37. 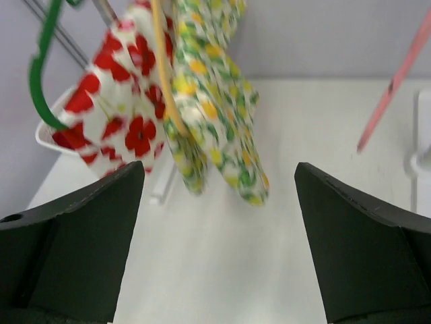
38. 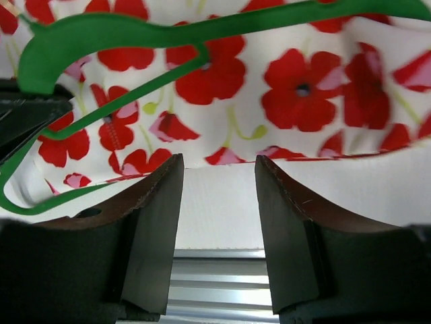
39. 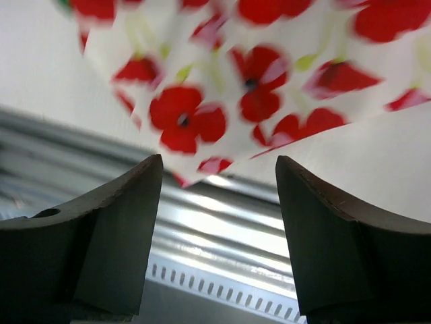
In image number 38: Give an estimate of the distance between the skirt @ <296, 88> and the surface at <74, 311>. roughly 191 millimetres
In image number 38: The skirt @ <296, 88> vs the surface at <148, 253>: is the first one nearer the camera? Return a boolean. false
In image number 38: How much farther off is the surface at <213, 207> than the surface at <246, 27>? About 43 millimetres.
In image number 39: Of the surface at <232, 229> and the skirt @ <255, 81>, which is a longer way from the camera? Probably the surface at <232, 229>.
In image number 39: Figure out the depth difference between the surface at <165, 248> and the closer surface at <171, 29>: Looks like 84 millimetres.
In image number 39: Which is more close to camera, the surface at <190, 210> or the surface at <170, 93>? I'd say the surface at <170, 93>.
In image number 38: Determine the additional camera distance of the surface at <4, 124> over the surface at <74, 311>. I'd say 122 millimetres.
